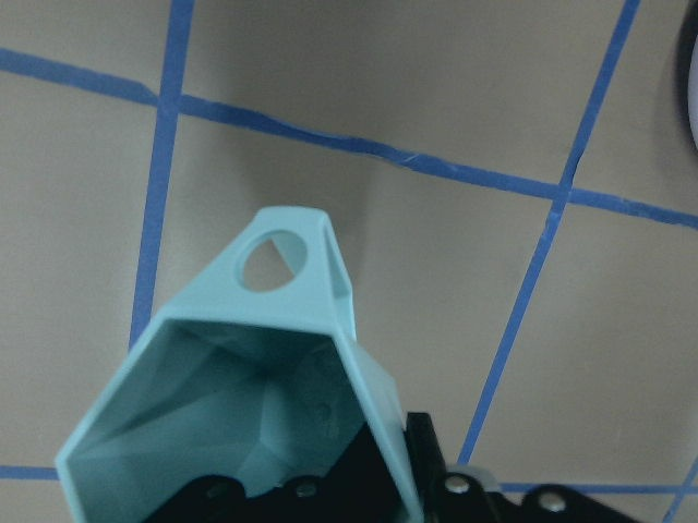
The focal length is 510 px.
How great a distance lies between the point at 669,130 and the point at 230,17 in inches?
10.98

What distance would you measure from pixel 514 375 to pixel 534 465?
96mm

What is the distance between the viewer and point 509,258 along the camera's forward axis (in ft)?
1.103

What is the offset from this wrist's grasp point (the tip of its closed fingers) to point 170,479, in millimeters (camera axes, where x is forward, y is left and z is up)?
(4, 71, -13)

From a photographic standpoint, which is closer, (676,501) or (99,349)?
(99,349)

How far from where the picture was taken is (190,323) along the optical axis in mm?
176

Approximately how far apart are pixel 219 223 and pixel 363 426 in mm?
172

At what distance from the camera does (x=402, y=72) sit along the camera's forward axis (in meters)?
0.276

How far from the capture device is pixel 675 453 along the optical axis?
449 millimetres

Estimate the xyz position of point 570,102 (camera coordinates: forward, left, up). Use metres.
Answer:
(0.305, -0.132, 0.097)

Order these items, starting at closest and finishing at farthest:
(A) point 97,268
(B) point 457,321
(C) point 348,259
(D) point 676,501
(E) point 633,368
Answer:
(A) point 97,268 → (C) point 348,259 → (B) point 457,321 → (E) point 633,368 → (D) point 676,501

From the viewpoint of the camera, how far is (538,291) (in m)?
0.351

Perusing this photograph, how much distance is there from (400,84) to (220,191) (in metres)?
0.115

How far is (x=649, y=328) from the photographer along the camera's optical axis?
38.7cm

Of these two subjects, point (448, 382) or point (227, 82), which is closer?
point (227, 82)

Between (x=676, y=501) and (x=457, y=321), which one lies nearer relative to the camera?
(x=457, y=321)

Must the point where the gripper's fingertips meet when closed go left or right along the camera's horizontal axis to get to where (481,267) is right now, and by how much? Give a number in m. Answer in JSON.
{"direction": "right", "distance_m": 0.073}

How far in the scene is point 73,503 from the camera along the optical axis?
0.405 ft

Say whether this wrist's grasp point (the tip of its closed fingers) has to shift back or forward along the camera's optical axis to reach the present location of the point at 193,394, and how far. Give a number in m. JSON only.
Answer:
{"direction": "forward", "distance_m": 0.034}

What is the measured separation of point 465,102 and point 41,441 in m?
0.324

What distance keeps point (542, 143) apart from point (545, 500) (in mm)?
253

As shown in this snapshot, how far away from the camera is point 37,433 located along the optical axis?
0.304m

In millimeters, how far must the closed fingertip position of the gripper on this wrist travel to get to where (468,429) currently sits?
244

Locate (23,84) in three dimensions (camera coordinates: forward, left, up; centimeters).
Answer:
(23.7, 15.5, 8.5)

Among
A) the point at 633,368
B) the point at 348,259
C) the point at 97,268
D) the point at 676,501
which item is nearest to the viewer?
the point at 97,268

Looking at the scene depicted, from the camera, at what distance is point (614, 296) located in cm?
36.8

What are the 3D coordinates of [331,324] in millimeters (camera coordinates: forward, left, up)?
(192, 8, -23)
